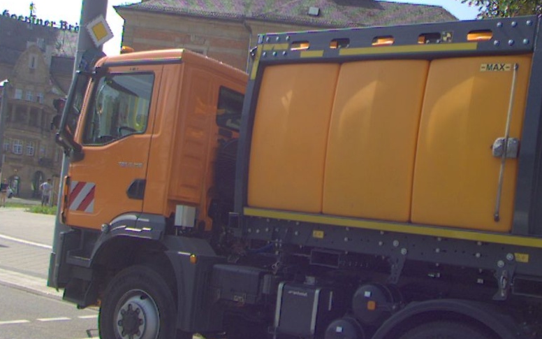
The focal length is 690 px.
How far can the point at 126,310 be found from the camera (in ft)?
20.8

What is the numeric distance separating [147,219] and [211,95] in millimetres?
1339

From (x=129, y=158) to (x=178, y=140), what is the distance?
1.80 ft

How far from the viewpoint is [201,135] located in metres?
6.66

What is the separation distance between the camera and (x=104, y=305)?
310 inches

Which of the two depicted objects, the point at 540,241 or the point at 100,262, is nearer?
the point at 540,241

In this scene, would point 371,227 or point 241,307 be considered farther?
point 241,307

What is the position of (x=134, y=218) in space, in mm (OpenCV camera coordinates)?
(-1270, 445, 6447)

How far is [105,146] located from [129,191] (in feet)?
1.94

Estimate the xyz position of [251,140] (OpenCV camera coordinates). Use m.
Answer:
(-0.16, -0.23, 5.81)

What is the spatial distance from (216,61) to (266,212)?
2002 millimetres

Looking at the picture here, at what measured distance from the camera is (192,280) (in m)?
5.86

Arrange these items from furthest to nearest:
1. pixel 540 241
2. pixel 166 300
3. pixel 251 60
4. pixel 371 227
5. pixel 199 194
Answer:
pixel 199 194, pixel 166 300, pixel 251 60, pixel 371 227, pixel 540 241

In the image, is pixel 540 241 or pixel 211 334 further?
pixel 211 334

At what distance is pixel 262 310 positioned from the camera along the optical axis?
604 cm

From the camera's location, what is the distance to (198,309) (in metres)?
5.94

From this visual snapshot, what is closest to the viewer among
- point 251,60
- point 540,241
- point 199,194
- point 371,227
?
point 540,241

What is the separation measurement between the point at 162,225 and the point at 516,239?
3.13 m

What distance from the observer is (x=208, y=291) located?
19.4 feet

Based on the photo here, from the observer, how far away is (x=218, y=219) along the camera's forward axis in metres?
6.78

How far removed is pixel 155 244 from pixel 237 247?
84 cm

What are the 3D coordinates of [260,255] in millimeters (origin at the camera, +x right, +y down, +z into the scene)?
(-91, 734, 6091)

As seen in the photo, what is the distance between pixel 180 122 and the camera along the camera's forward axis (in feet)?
21.2
